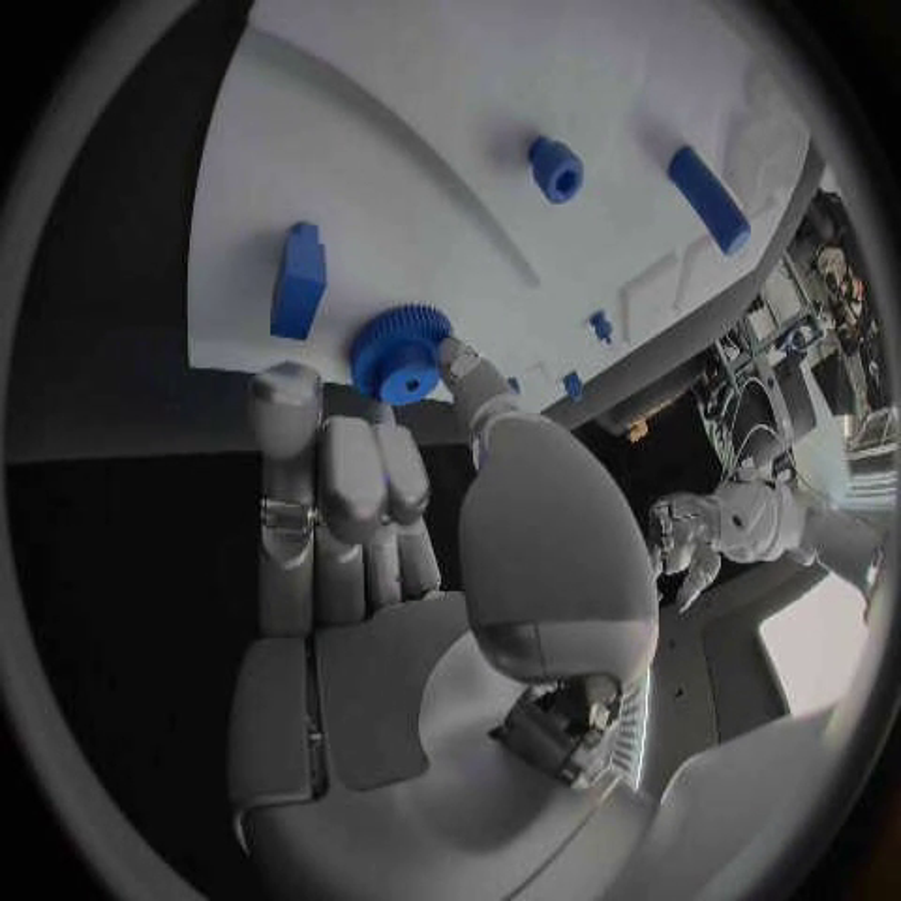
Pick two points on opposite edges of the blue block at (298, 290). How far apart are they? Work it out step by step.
Actual span ≈ 3.1 cm
Edges: (288, 338), (313, 226)
Span in the image = √((313 − 288)² + (338 − 226)²) = 115 px
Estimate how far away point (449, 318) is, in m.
0.130
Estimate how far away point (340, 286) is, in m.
0.090
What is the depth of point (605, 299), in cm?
15.2
